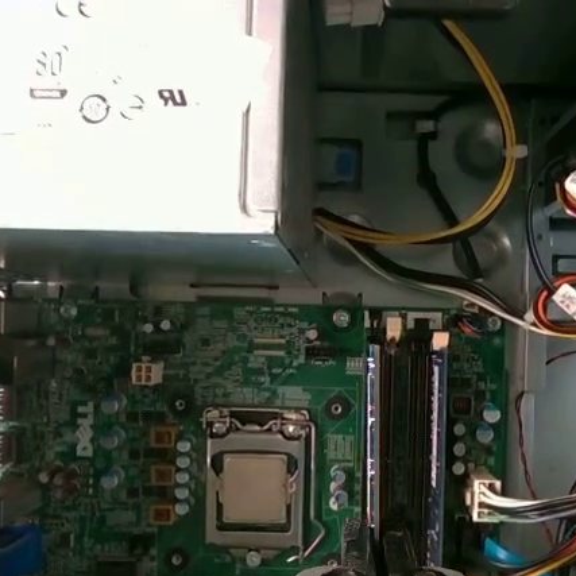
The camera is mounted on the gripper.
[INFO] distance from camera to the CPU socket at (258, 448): 9.9 inches
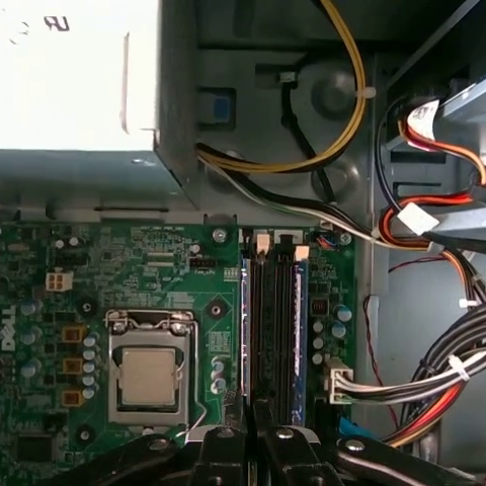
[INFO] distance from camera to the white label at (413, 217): 6.5 inches
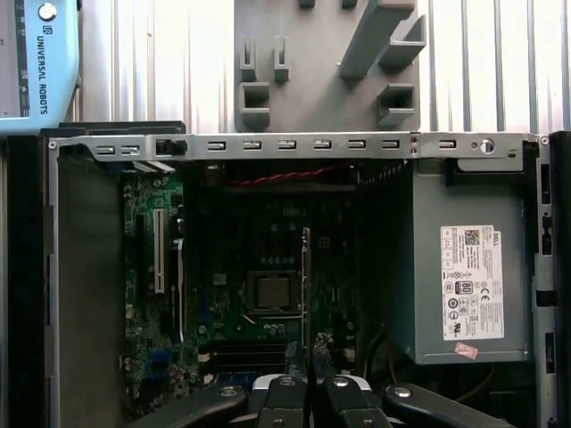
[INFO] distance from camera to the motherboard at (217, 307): 14.7 inches
